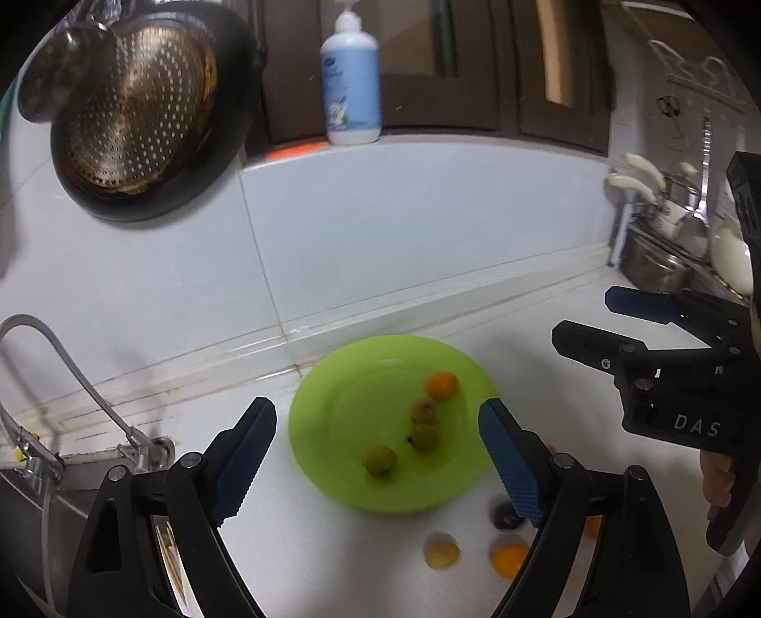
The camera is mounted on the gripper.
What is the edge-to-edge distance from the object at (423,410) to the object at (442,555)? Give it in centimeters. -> 11.8 cm
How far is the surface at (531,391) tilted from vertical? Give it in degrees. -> 90 degrees
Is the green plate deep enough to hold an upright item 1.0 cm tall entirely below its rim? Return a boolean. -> true
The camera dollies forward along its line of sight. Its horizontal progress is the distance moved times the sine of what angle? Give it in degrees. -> 54 degrees
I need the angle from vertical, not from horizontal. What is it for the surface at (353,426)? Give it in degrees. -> 87 degrees
